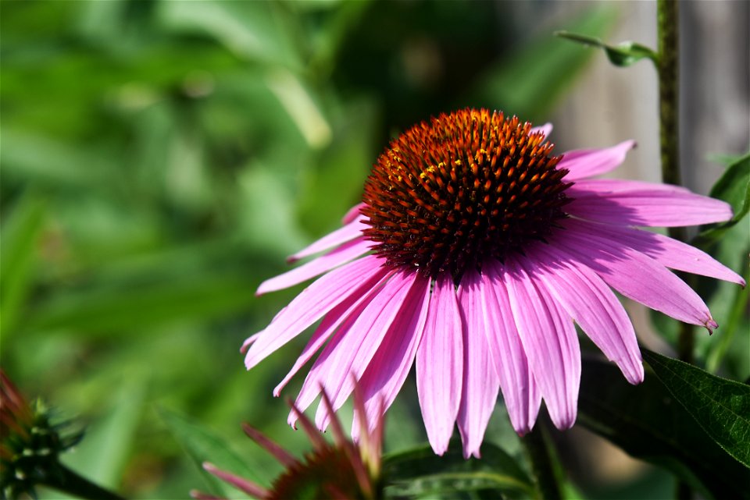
Checking the drooping pink petal seen at x=474, y=368 against the dark red disc florets seen at x=462, y=192, the farther from the camera turns out to be the dark red disc florets.
The real-world distance between the purple coneflower seen at x=485, y=277 and the drooping pink petal seen at x=474, y=368 is approximately 1 inch.
From where the picture was taken, the purple coneflower seen at x=485, y=277 is about 8 inches away.
Seen from the camera, the spot at x=677, y=259 lies at a depth of 8 inches.
